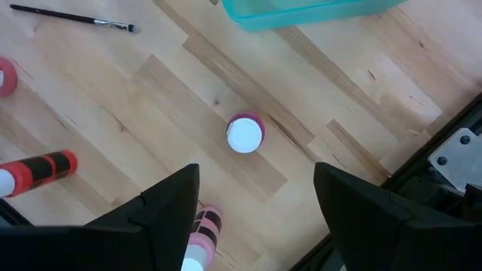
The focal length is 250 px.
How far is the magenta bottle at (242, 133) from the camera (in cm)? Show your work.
Actual span ~ 2.9 cm
Edge pixels: (227, 133), (264, 133)
Span in pixels = 264 - 227 = 37 px
Depth = focal length * actual span / span in pixels = 250 * 2.9 / 37 = 19.6 cm
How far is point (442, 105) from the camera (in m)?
0.272
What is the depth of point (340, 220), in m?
0.086
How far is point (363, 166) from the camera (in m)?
0.286
